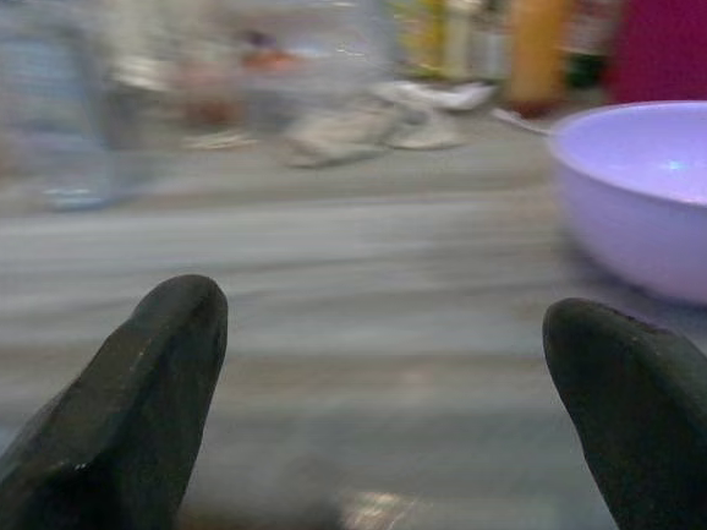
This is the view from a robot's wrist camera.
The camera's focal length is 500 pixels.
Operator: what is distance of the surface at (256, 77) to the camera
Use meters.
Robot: 0.455 m
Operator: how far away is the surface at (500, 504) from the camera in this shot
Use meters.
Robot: 0.143 m
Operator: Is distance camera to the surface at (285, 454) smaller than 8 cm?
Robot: no
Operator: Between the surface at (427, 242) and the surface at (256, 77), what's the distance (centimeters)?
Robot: 28.2 cm
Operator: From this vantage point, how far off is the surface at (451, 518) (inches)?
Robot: 5.6 in
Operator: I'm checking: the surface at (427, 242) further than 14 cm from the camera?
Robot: yes
